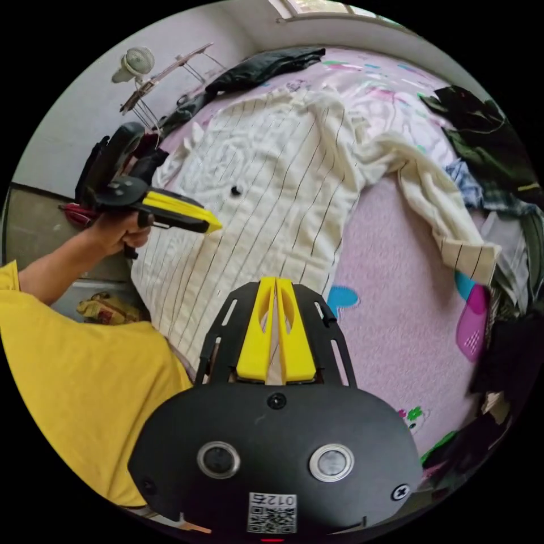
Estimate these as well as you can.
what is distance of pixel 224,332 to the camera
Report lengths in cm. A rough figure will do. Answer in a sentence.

The range from the camera to pixel 224,332 is 7 centimeters.

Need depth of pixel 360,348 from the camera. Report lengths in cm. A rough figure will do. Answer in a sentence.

Pixel 360,348 appears at a camera distance of 17 centimeters.

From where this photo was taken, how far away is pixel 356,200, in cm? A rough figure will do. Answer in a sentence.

The distance from the camera to pixel 356,200 is 18 centimeters.

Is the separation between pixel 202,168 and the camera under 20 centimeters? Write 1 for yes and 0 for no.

0

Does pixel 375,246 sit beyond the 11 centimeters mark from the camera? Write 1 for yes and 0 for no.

1

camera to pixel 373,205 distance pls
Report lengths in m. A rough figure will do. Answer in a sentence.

Along the camera's viewing axis, pixel 373,205 is 0.18 meters out.

